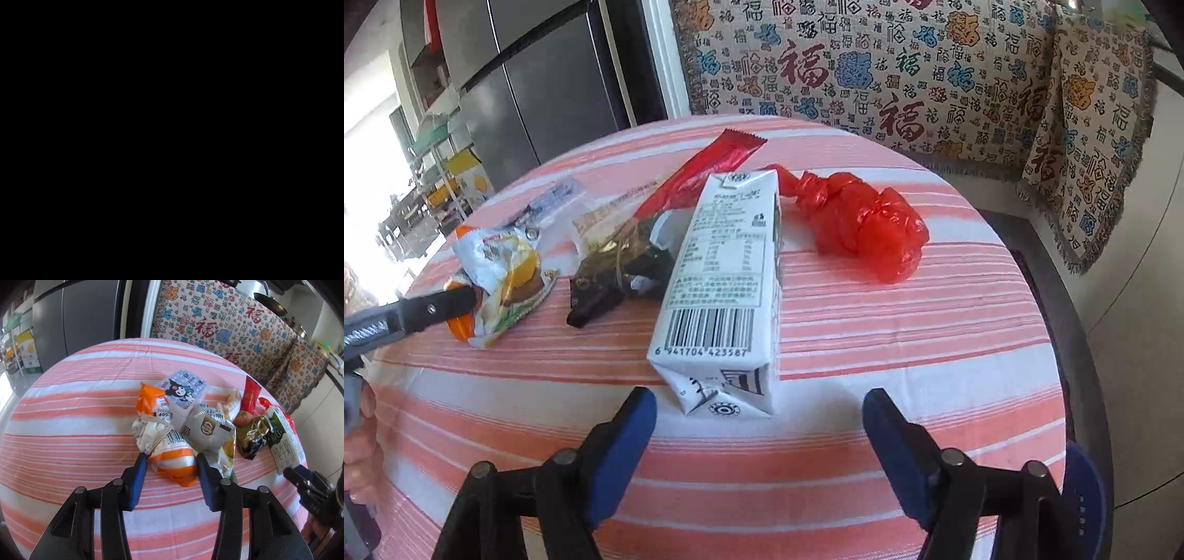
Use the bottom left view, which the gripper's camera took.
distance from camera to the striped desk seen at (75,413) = 14.9 centimetres
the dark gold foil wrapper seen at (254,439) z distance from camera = 15.7 centimetres
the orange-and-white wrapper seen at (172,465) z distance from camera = 10.3 centimetres
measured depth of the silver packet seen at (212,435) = 13.0 centimetres
